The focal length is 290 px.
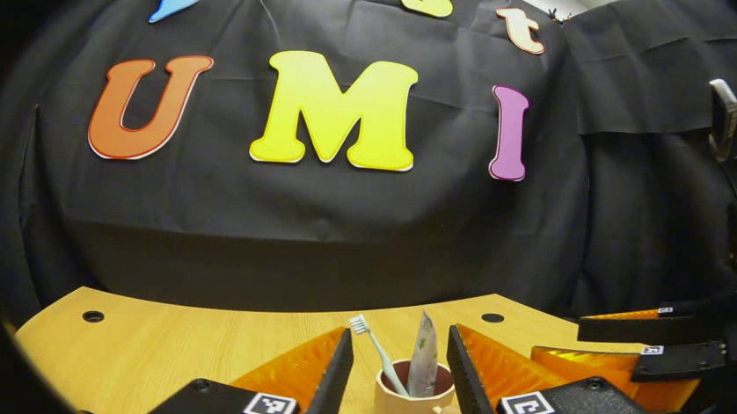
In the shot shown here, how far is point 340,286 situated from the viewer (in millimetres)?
555

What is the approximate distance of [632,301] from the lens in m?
0.582

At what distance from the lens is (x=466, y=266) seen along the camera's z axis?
0.645 metres

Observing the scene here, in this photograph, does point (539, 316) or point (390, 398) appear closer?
point (390, 398)

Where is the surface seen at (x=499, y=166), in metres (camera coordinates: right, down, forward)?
(0.324, -0.118, 0.642)

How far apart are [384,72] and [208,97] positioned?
39.4cm

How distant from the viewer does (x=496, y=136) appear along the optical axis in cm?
64.7

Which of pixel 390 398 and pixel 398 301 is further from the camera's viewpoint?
pixel 398 301

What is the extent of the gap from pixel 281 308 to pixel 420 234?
34.8cm

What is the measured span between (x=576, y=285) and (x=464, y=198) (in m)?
0.599

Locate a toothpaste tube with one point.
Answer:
(423,367)

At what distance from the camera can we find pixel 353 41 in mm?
566

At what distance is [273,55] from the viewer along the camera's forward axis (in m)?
0.507

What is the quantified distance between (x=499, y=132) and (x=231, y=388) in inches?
29.58

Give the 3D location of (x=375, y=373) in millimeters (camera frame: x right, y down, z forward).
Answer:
(2, 259, 325)

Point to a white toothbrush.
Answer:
(375, 345)

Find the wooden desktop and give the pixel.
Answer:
(153, 358)

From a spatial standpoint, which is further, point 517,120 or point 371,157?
point 517,120

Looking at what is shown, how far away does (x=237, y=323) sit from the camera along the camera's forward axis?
0.434 meters

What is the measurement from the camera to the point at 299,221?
1.718 feet
